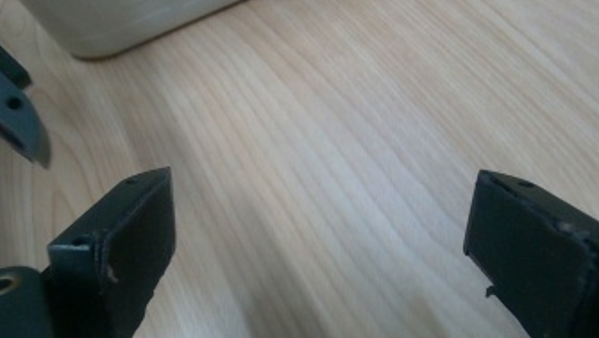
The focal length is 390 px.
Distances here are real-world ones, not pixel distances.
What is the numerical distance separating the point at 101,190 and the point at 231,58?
86mm

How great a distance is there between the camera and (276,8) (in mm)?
206

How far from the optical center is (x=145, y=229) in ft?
0.252

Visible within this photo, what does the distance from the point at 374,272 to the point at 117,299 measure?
8.7 centimetres

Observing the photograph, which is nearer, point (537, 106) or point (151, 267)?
point (151, 267)

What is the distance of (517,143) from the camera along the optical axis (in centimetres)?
15.2

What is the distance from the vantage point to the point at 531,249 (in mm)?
76

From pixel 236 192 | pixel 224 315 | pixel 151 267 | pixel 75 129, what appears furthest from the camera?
pixel 75 129

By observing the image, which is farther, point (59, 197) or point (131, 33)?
point (131, 33)

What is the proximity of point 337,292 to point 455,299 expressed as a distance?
37 millimetres

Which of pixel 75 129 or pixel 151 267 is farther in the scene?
pixel 75 129

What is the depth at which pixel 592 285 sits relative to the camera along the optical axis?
0.063m

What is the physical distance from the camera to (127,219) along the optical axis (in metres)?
0.070

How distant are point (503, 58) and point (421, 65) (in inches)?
1.40

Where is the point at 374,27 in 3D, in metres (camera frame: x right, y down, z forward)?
(0.036, -0.069, 0.192)

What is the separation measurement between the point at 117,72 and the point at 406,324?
172 millimetres

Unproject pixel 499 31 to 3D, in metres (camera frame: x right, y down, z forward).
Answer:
(0.093, -0.064, 0.185)

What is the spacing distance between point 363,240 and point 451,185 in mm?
39

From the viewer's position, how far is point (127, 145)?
0.547ft

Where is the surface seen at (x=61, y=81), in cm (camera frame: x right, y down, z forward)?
(-12.0, -4.4, 19.1)

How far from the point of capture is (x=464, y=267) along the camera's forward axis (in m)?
0.130

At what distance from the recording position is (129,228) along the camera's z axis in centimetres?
7.0

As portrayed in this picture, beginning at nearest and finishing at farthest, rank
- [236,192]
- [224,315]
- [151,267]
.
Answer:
1. [151,267]
2. [224,315]
3. [236,192]
